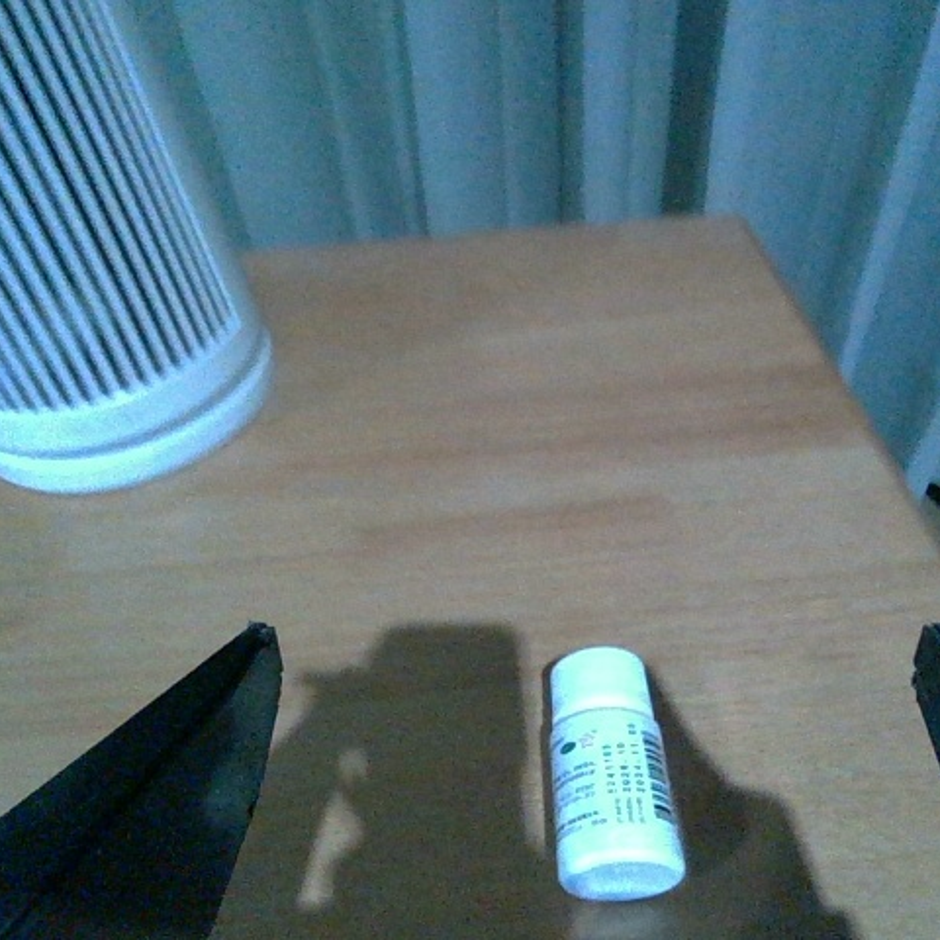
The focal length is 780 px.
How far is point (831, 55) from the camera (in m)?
0.544
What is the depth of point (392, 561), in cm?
26.4
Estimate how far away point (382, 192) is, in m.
0.578
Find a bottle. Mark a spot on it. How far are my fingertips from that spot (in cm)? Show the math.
Where the fingertips would meet: at (590, 654), depth ≈ 10.0 cm
Bottle: at (608, 796), depth ≈ 17.6 cm
Ahead = object depth - fingertip depth = 17.6 - 10.0 = 7.6 cm
Right of the fingertips ≈ 1.0 cm
Down from the fingertips ≈ 4.9 cm
Distance = √(ahead² + right² + down²) = √(7.6² + 1.0² + 4.9²) = 9.1 cm
